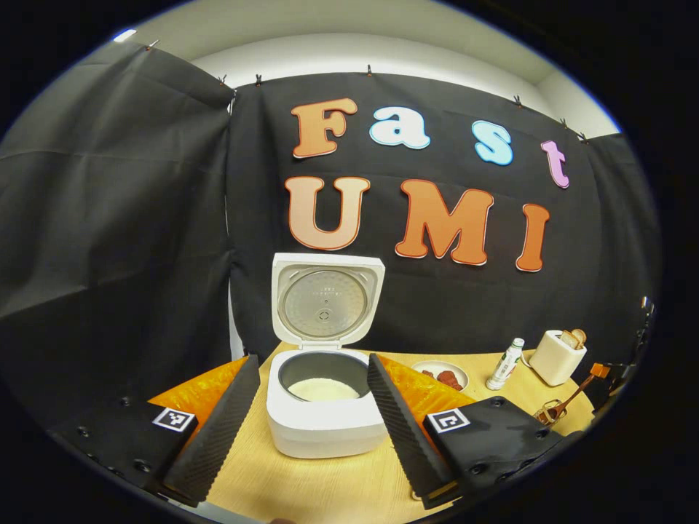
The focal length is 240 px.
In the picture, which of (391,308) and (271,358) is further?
(391,308)

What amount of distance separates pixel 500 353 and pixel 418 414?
0.993m

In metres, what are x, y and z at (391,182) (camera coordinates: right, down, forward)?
(0.156, -0.319, 0.779)

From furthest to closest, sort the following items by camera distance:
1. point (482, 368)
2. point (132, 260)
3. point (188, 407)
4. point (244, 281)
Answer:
point (244, 281) → point (482, 368) → point (132, 260) → point (188, 407)

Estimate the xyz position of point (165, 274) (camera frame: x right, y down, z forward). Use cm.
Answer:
(-57.6, 4.2, 56.8)

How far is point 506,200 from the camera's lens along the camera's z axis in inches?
28.05

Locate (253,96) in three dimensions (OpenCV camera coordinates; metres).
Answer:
(-0.416, -0.922, 0.781)

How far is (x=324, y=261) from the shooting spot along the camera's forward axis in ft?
1.453

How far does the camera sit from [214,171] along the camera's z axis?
0.770 meters

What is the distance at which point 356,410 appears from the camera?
0.903 ft

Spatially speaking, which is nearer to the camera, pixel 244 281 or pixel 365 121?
pixel 365 121

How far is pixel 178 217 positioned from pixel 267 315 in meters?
0.621

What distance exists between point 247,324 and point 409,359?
745 mm

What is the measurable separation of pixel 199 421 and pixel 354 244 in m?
0.789

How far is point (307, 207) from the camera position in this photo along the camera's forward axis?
0.845m

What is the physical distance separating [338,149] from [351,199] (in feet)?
0.777

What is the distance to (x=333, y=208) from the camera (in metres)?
0.832

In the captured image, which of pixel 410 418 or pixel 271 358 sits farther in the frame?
pixel 271 358

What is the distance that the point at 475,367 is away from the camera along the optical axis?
682 millimetres

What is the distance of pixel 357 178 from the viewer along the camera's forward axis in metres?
0.793

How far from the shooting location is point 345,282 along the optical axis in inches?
18.82

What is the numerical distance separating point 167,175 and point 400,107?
2.959ft

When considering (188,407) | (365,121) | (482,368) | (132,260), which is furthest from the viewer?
(365,121)
